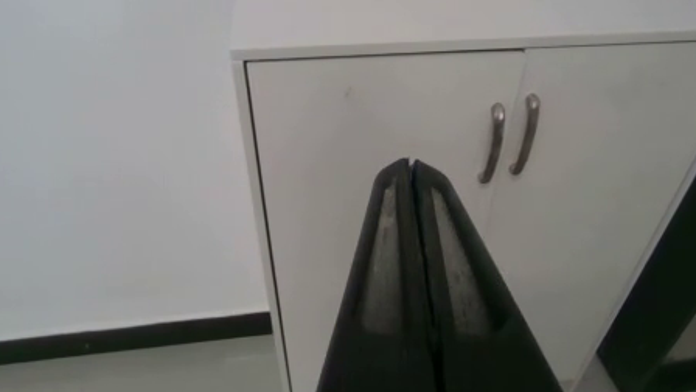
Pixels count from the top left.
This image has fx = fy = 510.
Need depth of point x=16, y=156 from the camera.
approx. 72.0 centimetres
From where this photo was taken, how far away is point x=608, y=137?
approx. 49.3 centimetres
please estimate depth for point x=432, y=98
approx. 42.7 centimetres
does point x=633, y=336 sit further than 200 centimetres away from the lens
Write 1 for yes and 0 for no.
0
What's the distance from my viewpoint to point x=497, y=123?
approx. 43.5 centimetres
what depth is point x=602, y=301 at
approx. 68.8 centimetres
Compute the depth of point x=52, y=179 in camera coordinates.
approx. 75.0 centimetres
